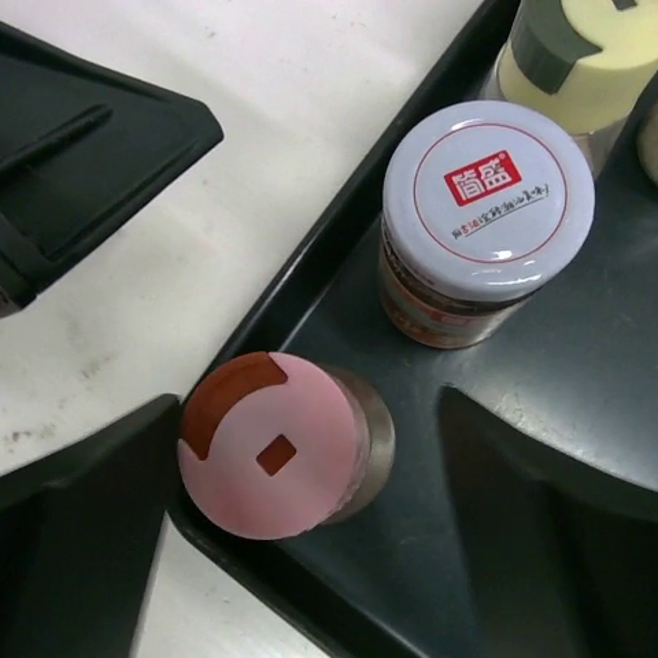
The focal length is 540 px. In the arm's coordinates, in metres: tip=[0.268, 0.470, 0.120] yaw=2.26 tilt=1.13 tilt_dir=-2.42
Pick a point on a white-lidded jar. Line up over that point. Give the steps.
White-lidded jar: at (491, 195)
Spot straight below the gripper: (309, 403)
Gap right in the image ≈ 0.054 m
Gap up in the image ≈ 0.059 m
Image right, in the arm's axes = (cos(yaw), sin(yaw)) = (cos(2.26), sin(2.26)) = (-0.636, 0.772)
Image up, in the arm's axes = (-sin(yaw), cos(yaw)) = (-0.772, -0.636)
Move = gap right · image right + gap up · image up = 0.054 · (-0.636, 0.772) + 0.059 · (-0.772, -0.636) = (-0.080, 0.004) m
New position = tip + move = (0.268, 0.470) + (-0.080, 0.004) = (0.188, 0.474) m
Length of the move = √((-0.080)² + 0.004²) = 0.080 m
Already lined up (within 0.02 m)? 0.080 ≥ 0.02, so no
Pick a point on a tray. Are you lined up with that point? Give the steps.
Tray: at (374, 583)
Spot straight below the gripper: (309, 403)
Gap right in the image ≈ 0.015 m
Gap up in the image ≈ -0.063 m
Image right, in the arm's axes = (cos(yaw), sin(yaw)) = (cos(2.26), sin(2.26)) = (-0.636, 0.772)
Image up, in the arm's axes = (-sin(yaw), cos(yaw)) = (-0.772, -0.636)
Move = gap right · image right + gap up · image up = 0.015 · (-0.636, 0.772) + (-0.063) · (-0.772, -0.636) = (0.039, 0.052) m
New position = tip + move = (0.268, 0.470) + (0.039, 0.052) = (0.307, 0.522) m
Length of the move = √(0.039² + 0.052²) = 0.065 m
Lined up (within 0.02 m)? 0.065 ≥ 0.02, so no
